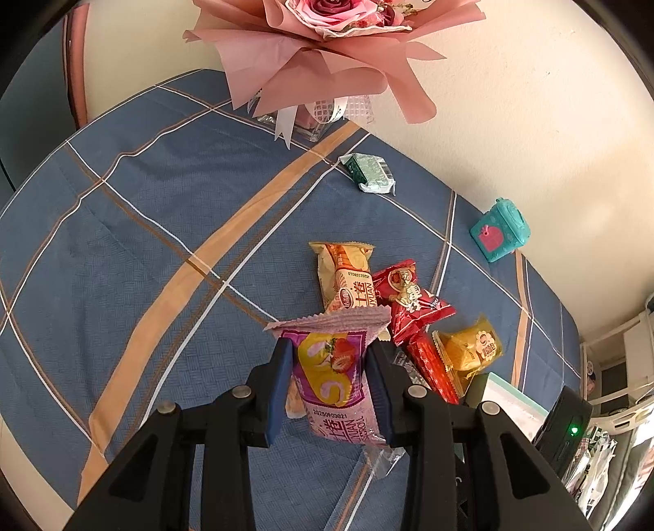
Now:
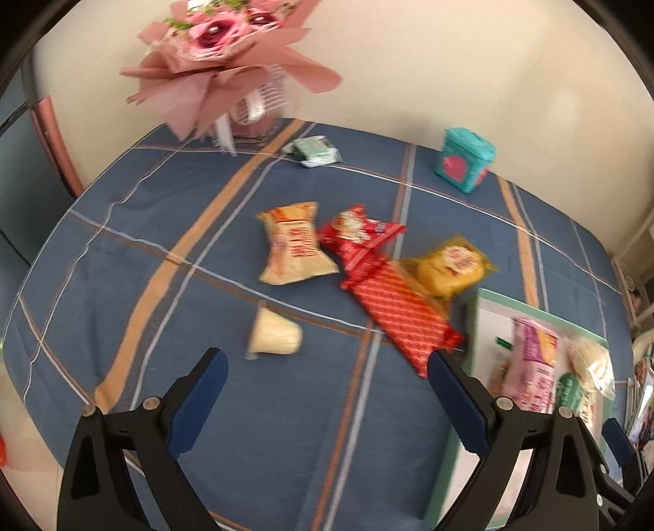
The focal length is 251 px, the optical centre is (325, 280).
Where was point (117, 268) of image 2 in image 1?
[119, 252]
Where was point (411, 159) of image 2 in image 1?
[452, 210]
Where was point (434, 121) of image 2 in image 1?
[484, 179]
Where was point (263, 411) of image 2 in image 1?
[293, 461]
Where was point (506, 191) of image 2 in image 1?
[519, 266]
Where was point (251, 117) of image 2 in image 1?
[331, 118]
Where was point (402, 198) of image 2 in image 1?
[443, 259]
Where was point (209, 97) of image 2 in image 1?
[285, 70]
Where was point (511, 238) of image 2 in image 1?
[515, 319]
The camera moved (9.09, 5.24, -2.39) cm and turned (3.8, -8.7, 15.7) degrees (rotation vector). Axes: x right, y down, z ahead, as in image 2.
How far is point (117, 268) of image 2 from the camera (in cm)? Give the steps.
In image 1: (119, 252)
Lens distortion: too large to triangulate
Depth by eye ≈ 23.6 cm
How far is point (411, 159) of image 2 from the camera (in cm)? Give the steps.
In image 1: (452, 210)
Lens distortion: too large to triangulate
Depth by eye ≈ 38.1 cm
